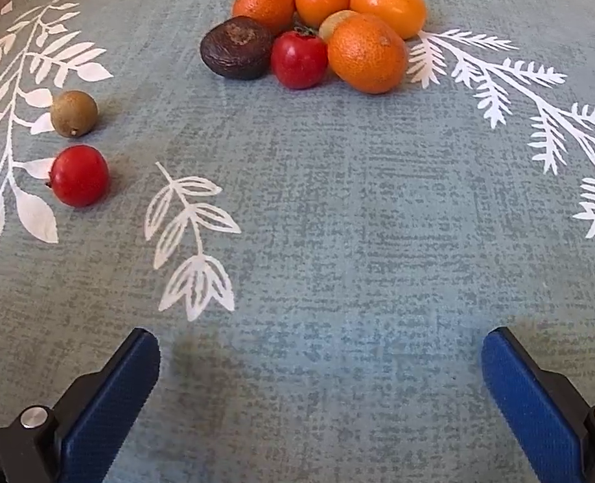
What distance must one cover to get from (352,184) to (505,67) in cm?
12.3

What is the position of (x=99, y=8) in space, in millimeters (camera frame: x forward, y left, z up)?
(280, 181, 205)

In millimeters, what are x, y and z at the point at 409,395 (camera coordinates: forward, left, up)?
(109, -33, -46)

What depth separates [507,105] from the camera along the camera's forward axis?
168 millimetres

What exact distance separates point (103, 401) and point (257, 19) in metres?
0.205

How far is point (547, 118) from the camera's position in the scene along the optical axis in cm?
16.2

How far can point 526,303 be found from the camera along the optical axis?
11.8cm

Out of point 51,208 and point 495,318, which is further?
point 51,208

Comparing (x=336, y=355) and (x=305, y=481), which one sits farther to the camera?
(x=336, y=355)

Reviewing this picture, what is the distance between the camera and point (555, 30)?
204 millimetres

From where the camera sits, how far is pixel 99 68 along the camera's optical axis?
0.226 metres

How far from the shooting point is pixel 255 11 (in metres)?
0.199

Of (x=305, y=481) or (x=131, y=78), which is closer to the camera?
(x=305, y=481)

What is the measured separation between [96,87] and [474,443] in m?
0.264

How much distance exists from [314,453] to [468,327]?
0.062 meters

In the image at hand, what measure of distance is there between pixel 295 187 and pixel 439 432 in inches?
4.05

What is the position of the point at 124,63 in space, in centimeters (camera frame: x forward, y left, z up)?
(22.5, 11.5, 11.5)

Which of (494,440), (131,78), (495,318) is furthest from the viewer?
(131,78)

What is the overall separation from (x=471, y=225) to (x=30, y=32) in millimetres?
406

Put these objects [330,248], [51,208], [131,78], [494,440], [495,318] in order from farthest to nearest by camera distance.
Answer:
[131,78] → [51,208] → [330,248] → [495,318] → [494,440]

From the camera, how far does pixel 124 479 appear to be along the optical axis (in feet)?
0.328

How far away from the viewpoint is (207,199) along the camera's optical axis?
157 mm

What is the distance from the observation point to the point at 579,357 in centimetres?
10.5
